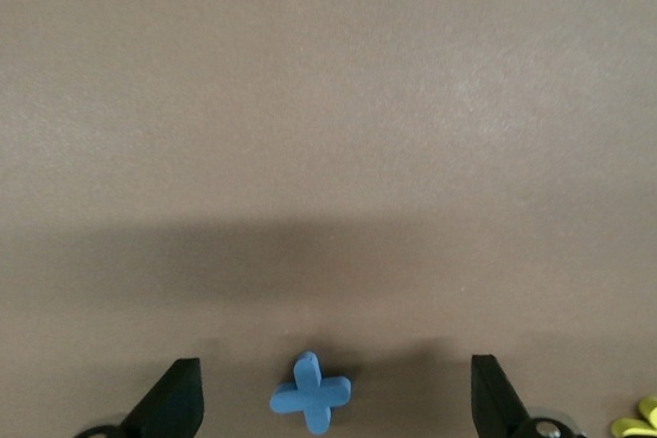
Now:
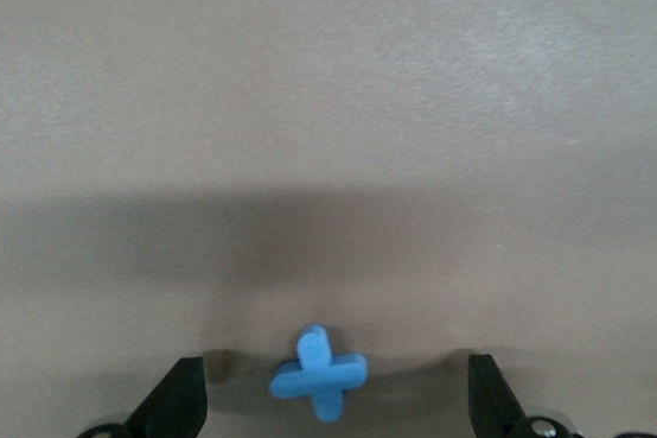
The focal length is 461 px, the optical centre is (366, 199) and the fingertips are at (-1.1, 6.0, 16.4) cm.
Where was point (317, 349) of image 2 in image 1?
[310, 372]
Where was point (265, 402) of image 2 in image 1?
[261, 404]
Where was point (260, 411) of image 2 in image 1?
[257, 409]
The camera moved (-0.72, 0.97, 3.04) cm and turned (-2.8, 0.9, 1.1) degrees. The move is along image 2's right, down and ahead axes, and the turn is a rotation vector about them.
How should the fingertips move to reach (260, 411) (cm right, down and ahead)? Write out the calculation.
In image 1: (257, 409)
Lens distortion: too large to triangulate
Depth by eye ≈ 15.1 cm
Right of the camera = (x − centre x) × depth / focal length = (260 − 366) × 15.1 / 461 = -3.5 cm
Down from the camera = (y − centre y) × depth / focal length = (411 − 199) × 15.1 / 461 = 6.9 cm
Offset = (right, down, depth) − fingertips = (-3.5, 6.9, 15.1) − (-1.1, 6.0, 16.4) = (-2.4, 0.9, -1.3) cm
Would the fingertips close on that exact spot? maybe
